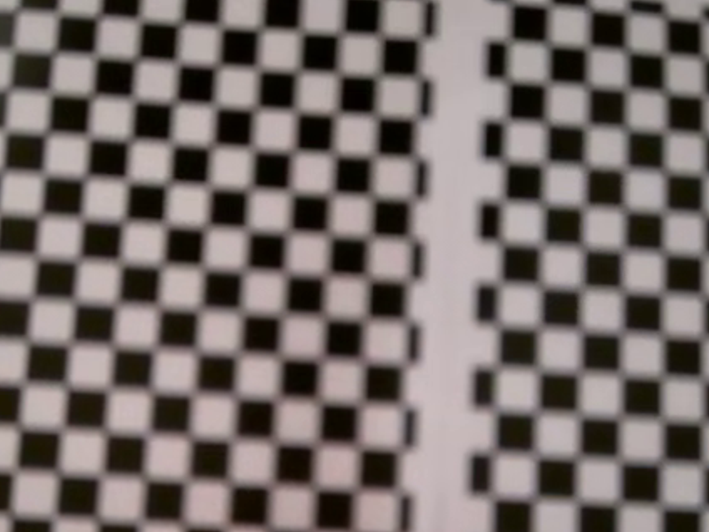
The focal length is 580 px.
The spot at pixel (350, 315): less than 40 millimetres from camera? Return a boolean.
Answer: False
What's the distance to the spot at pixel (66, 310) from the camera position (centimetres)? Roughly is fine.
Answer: 8 centimetres
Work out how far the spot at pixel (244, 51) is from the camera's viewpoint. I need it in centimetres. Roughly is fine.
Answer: 9 centimetres
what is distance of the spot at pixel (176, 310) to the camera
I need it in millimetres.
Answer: 87 millimetres
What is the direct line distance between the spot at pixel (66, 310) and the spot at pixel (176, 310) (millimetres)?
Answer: 16 millimetres
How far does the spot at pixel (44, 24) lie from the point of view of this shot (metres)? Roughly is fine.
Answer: 0.09 metres
